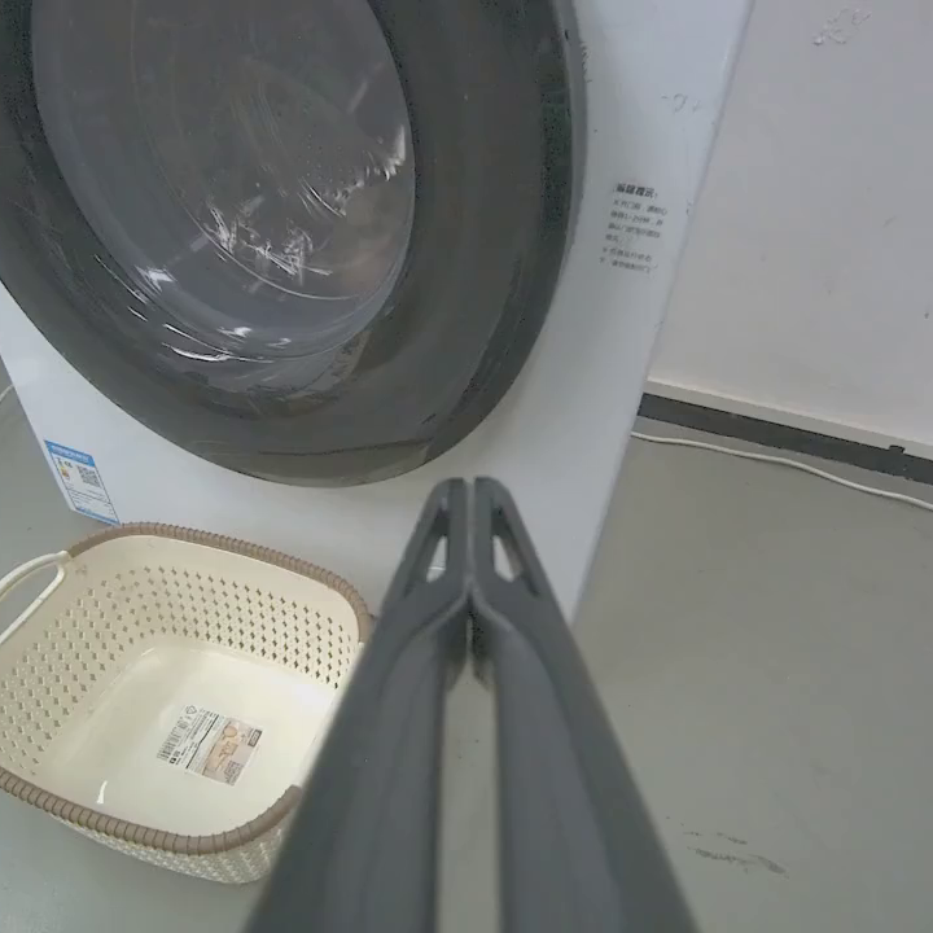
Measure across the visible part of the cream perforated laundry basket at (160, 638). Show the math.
Real size ≈ 25.8 cm
Edge pixels: (81, 831), (204, 533)
Size in the image = √((204 − 81)² + (831 − 533)²) = 322 px
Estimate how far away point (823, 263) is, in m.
0.799
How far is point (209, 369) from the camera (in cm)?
49.4
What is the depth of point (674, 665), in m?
0.682
